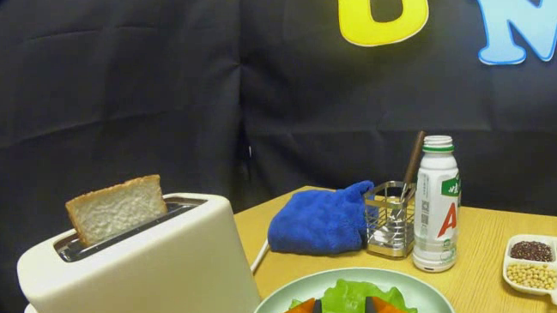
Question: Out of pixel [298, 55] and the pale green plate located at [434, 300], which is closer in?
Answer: pale green plate located at [434, 300]

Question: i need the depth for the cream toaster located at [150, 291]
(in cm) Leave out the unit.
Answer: 16.9

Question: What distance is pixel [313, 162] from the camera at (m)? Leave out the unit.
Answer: 0.927

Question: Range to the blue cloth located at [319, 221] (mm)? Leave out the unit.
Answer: 440

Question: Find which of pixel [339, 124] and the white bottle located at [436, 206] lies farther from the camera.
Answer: pixel [339, 124]

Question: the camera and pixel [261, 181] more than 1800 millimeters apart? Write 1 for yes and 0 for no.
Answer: 0

